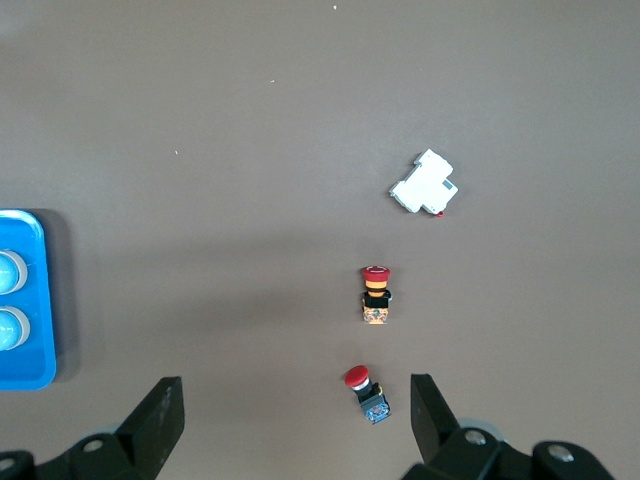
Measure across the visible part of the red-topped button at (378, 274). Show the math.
Physical size ≈ 3.6 cm
Endpoints: (363, 274), (389, 274)
Apparent size = 389 − 363 = 26 px
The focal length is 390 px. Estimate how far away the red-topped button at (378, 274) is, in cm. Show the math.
Depth = focal length × physical size / apparent size = 390 × 3.6 / 26 = 54.0 cm
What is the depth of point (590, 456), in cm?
9.6
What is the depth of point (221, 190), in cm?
55.0
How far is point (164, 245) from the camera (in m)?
0.562
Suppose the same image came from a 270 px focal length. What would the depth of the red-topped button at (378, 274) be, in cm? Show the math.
Depth = focal length × physical size / apparent size = 270 × 3.6 / 26 = 37.4 cm
